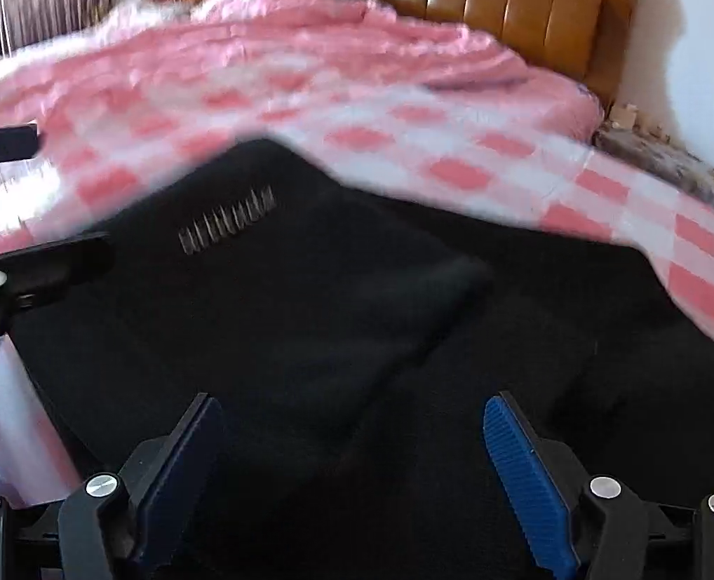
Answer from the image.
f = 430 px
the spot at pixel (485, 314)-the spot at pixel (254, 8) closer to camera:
spot at pixel (485, 314)
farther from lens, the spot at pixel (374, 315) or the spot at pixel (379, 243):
spot at pixel (379, 243)
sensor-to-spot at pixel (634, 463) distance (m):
0.15
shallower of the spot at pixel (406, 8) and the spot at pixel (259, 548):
spot at pixel (259, 548)
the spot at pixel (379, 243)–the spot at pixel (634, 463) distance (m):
0.16
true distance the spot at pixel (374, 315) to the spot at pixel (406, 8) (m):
1.82
